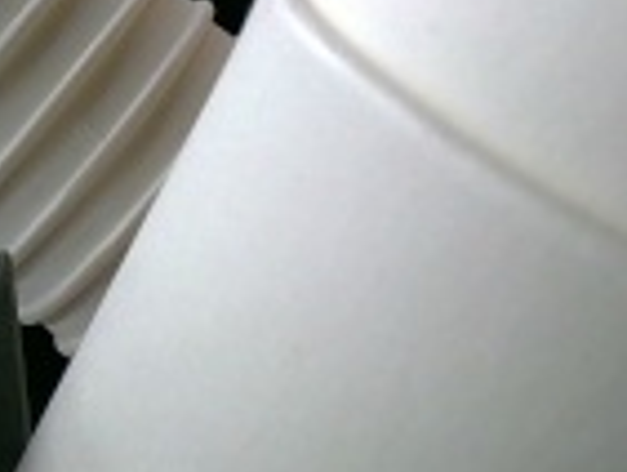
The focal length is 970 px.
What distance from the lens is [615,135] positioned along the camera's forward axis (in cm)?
5.0

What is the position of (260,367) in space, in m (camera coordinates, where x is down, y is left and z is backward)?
(0.008, 0.003, -0.059)

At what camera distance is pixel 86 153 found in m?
0.20

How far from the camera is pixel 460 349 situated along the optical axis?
52mm

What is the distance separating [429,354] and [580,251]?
1.0 cm

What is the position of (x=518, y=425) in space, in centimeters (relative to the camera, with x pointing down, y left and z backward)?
(1.0, -1.1, -5.2)

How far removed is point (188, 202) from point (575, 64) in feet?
0.10

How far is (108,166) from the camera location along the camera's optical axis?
0.664 feet

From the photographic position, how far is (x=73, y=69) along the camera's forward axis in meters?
0.20

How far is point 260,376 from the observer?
0.194ft

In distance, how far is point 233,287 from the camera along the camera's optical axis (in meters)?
0.06

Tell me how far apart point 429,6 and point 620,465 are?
1.09 inches

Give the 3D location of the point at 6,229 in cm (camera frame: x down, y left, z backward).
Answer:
(-0.1, 6.4, -20.7)

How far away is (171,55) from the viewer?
205 millimetres

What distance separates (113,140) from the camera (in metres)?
0.20

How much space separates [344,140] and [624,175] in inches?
0.63
